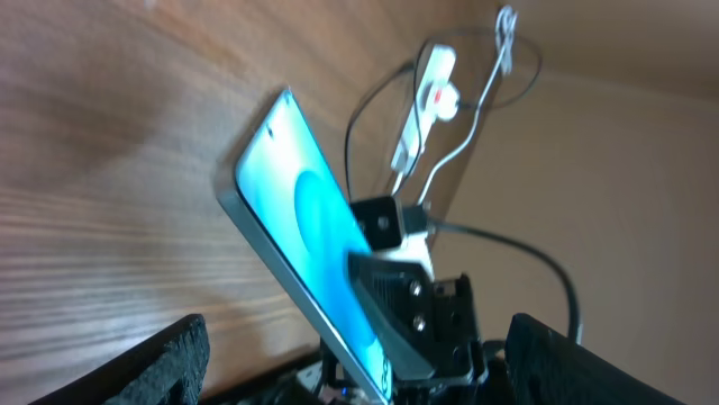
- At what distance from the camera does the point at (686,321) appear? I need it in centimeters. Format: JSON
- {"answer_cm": 71.8}
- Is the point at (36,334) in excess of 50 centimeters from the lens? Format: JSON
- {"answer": false}
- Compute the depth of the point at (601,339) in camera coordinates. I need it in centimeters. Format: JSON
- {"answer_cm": 77.6}
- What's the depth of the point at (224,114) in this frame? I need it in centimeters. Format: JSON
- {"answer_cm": 30.4}
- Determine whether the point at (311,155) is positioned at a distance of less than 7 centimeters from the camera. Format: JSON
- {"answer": false}
